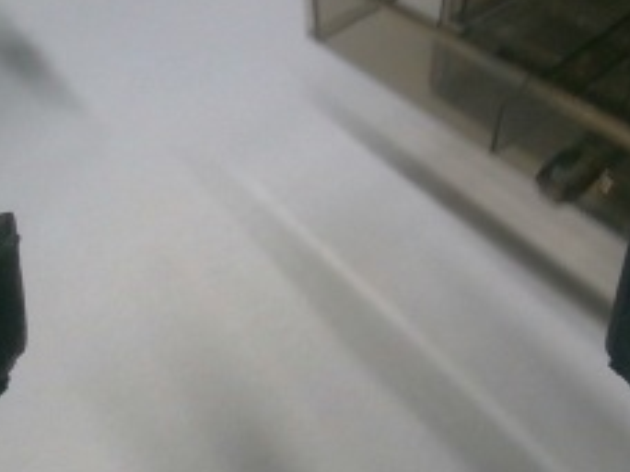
(1) Please report the distance between the lens and the spot at pixel (468, 418). Use a full sentence.
Solution: Looking through the camera, the spot at pixel (468, 418) is about 7.5 in away.
(2) Range to the box at (623, 51)? Use a full sentence.
Solution: The camera sees the box at (623, 51) at a depth of 7.5 in.
(3) Which is nearest the camera out of the spot at pixel (272, 418) and the spot at pixel (559, 271)? Use a full sentence.
Solution: Between the spot at pixel (559, 271) and the spot at pixel (272, 418), the nearer to the camera turns out to be the spot at pixel (272, 418).
(4) which one is more distant the spot at pixel (230, 277) or the spot at pixel (203, 59)
Use a full sentence.
Solution: Given the spot at pixel (230, 277) and the spot at pixel (203, 59), the farther one from the lens is the spot at pixel (203, 59).
(5) how far between the spot at pixel (230, 277) and the box at (623, 51)
Use a full sentence.
Solution: distance from the spot at pixel (230, 277) to the box at (623, 51) is roughly 5.8 in
(6) Where along the depth axis is the spot at pixel (291, 340), counting from the camera? Use a full sentence.
Solution: The z-distance from the camera to the spot at pixel (291, 340) is 8.2 in.
